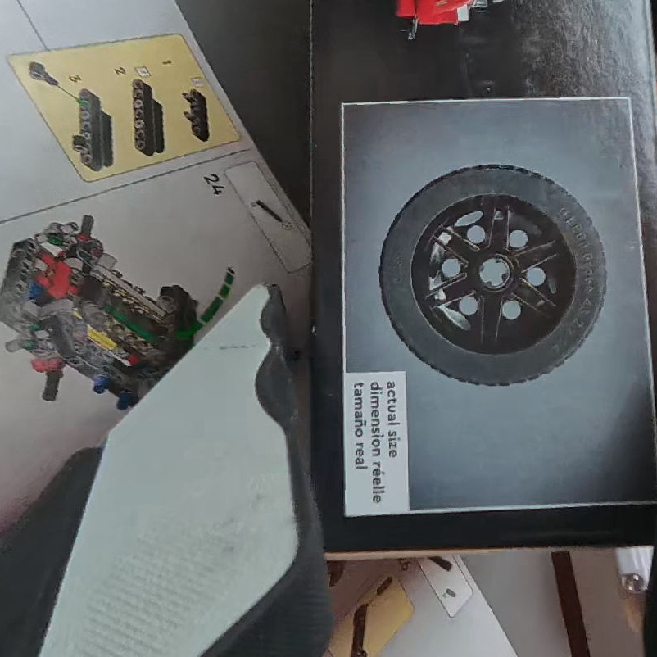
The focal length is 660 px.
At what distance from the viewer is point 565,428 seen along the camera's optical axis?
0.112 meters

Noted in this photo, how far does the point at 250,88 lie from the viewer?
1.133 feet

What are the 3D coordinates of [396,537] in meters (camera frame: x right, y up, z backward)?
(0.013, -0.037, -0.116)

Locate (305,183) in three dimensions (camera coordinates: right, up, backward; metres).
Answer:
(-0.005, 0.072, -0.348)

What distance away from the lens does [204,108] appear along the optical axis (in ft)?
1.073

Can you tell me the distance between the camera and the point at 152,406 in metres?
0.105

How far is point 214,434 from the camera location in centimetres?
9.7

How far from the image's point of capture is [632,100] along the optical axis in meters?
0.121

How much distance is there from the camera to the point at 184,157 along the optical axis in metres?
0.316

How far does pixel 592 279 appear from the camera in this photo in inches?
4.57

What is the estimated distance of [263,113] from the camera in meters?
0.346
